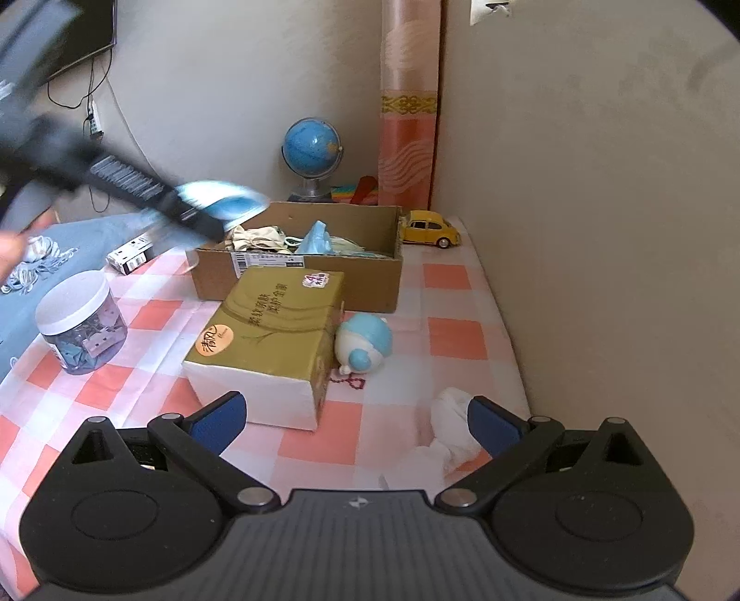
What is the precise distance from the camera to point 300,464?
0.723 ft

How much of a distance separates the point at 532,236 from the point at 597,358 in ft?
0.492

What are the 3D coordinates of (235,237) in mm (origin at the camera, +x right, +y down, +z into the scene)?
(-141, -91, 371)

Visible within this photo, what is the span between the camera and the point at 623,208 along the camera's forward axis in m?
0.153

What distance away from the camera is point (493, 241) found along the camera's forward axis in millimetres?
404

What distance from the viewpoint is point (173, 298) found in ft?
1.235

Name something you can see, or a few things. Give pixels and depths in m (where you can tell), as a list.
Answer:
- blue-white ball toy (363, 342): 0.266 m
- checked tablecloth (324, 444): 0.234 m
- clear jar (81, 319)
- gold tissue pack (273, 338): 0.234 m
- yellow toy car (430, 229): 0.467 m
- white crumpled cloth (451, 426): 0.207 m

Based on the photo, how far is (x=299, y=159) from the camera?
1.052 metres

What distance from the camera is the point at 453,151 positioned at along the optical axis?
62.8 cm

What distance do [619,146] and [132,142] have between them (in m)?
1.702

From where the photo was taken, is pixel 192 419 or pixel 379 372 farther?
pixel 379 372

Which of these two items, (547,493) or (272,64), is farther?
(272,64)

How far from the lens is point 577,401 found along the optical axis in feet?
0.646

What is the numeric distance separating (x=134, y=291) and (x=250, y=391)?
0.295 m

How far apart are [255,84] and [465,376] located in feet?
4.278

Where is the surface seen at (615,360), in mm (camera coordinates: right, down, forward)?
(152, 25, 160)

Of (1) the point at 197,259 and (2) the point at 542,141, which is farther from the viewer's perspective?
(1) the point at 197,259

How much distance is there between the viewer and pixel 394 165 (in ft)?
2.756
